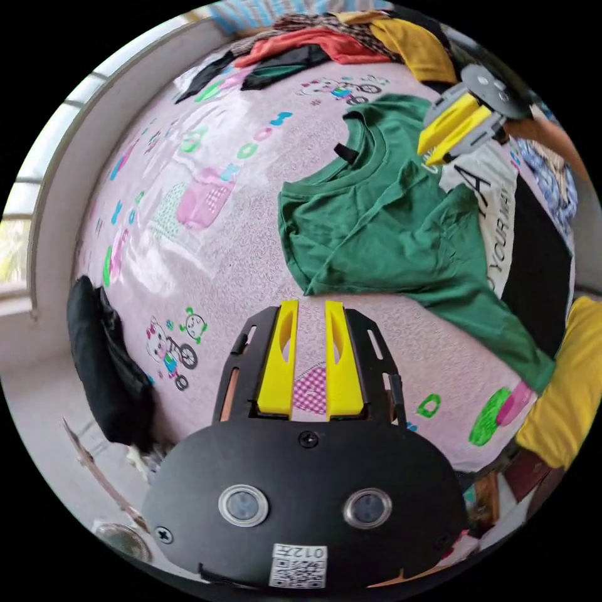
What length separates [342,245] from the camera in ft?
0.635

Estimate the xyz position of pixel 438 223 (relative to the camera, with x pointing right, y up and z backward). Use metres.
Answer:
(0.168, 0.103, -0.168)

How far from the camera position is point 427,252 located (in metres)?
0.171

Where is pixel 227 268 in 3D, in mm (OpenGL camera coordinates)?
(-110, 54, -238)

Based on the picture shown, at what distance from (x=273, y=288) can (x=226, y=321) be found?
0.295 ft

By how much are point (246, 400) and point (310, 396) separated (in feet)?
0.647

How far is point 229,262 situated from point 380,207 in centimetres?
21.7

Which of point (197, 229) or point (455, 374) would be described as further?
point (197, 229)

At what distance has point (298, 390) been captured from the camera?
0.237 meters

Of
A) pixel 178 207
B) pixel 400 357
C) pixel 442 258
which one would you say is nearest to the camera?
pixel 442 258

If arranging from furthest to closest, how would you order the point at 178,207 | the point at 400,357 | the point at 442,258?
the point at 178,207 > the point at 400,357 > the point at 442,258

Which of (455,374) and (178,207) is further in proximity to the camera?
(178,207)

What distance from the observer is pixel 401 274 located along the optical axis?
175 millimetres

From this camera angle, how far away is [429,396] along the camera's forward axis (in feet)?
0.648

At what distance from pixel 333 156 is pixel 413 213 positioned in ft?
0.455

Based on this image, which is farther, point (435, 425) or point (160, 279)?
point (160, 279)

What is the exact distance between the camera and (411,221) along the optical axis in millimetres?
182

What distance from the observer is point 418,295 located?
0.185 meters

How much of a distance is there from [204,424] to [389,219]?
497 mm

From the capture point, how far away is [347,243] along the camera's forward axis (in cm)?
19.4

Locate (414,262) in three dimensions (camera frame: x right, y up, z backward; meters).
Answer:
(0.125, 0.049, -0.172)

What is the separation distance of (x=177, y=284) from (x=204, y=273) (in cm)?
7.0

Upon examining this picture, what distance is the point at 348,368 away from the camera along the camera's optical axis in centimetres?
7.7
